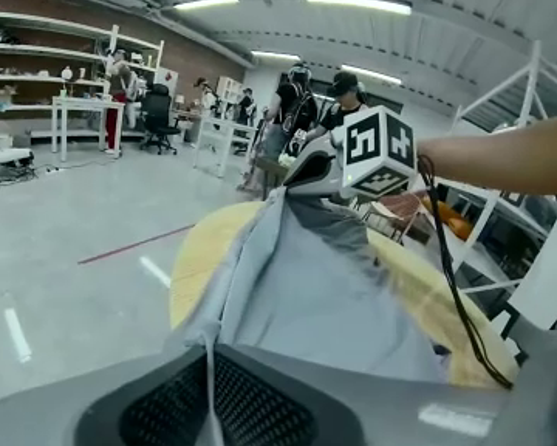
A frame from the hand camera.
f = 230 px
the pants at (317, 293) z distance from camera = 26 centimetres
